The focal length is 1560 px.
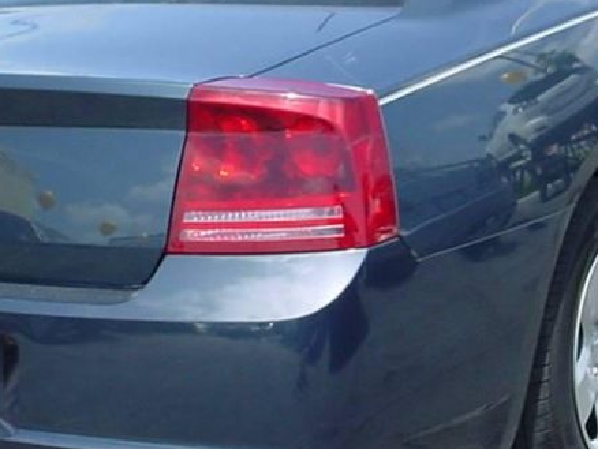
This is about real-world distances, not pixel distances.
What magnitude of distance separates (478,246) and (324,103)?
0.47m

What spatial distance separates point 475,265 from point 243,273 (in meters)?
0.52

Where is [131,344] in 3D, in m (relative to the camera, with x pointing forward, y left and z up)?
(3.00, 0.32, -0.23)

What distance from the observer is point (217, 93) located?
3.00 meters

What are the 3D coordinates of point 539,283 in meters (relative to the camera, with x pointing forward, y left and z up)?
(3.37, -0.52, -0.13)

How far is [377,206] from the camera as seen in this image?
2991 millimetres

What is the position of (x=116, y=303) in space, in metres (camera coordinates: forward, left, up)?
(3.02, 0.35, -0.15)

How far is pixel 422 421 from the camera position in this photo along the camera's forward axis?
3.14m

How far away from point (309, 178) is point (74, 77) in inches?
21.3

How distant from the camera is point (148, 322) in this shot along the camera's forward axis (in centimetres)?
298

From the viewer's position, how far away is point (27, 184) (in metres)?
3.12

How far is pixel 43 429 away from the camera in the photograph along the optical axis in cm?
311

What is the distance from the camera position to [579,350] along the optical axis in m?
3.63

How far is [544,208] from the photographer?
3.36m

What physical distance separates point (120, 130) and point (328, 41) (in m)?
0.48

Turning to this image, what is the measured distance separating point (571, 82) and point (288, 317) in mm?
1019

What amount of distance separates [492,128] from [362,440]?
72 centimetres

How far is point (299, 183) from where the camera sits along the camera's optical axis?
296 cm
